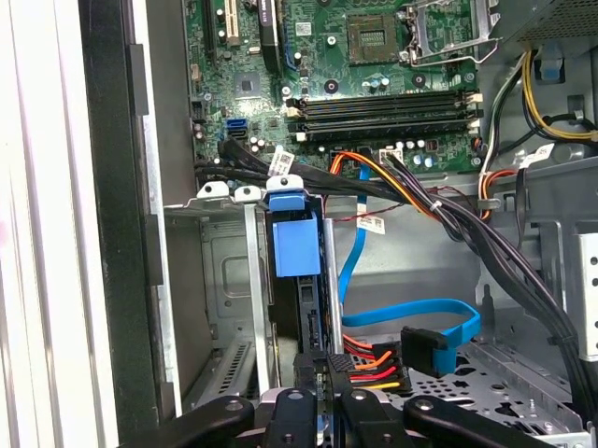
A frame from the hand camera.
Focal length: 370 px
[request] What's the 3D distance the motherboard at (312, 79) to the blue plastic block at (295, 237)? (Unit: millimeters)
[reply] 193
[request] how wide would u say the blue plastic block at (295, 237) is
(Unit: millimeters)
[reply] 21
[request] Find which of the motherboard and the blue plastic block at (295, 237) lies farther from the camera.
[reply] motherboard
